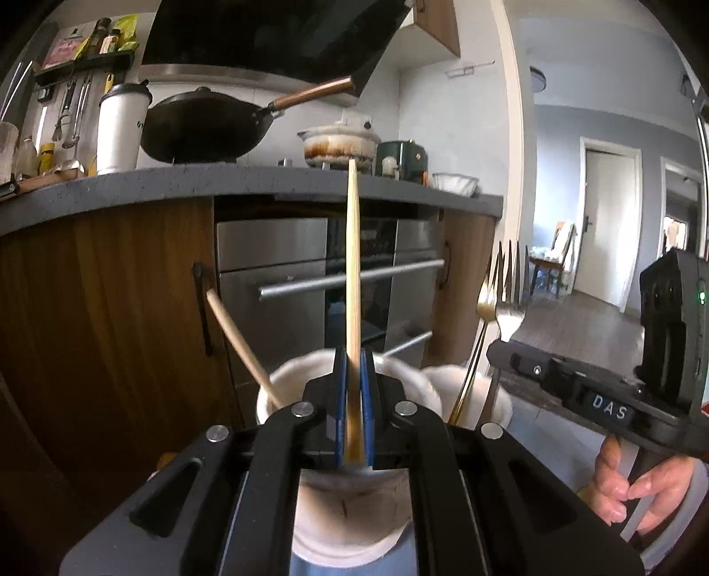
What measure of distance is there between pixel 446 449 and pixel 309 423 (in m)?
0.04

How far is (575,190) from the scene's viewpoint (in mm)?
2320

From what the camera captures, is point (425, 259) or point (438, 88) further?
point (438, 88)

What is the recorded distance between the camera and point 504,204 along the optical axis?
93.3cm

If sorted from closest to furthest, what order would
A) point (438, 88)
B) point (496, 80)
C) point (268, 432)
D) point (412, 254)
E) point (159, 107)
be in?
point (268, 432) < point (159, 107) < point (412, 254) < point (496, 80) < point (438, 88)

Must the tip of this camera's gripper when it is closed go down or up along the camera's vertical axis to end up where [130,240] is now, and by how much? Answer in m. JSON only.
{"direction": "up", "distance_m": 0.103}

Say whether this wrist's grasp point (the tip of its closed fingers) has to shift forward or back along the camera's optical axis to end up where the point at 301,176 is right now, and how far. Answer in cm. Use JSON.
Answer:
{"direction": "forward", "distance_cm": 26.0}

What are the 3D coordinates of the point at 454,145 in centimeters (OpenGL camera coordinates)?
(47.0, 65.9, -104.5)

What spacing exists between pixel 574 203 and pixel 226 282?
3.69 m

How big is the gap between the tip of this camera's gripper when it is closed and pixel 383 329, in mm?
555

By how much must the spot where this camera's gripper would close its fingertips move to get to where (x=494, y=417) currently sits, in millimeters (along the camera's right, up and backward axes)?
(98, -52, -23)

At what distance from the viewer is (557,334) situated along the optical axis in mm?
1648

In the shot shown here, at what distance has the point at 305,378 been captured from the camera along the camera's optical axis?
0.14 metres

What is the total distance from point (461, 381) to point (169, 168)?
394 mm

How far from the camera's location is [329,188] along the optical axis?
1.411ft

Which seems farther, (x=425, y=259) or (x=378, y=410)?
(x=425, y=259)

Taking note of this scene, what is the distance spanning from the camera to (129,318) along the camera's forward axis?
0.970 feet

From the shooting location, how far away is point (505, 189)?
915 millimetres

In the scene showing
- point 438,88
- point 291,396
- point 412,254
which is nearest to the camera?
point 291,396

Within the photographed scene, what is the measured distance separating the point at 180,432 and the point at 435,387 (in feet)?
1.51

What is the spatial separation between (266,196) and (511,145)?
96.9 cm

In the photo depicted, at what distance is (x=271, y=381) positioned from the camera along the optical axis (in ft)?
0.39

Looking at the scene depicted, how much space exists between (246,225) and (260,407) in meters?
0.34

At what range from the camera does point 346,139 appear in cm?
69.7

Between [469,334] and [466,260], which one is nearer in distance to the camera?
[466,260]

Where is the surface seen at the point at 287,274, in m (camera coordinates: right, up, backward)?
(-0.108, 0.028, -0.459)

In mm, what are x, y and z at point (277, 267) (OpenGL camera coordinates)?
(-122, 39, -442)
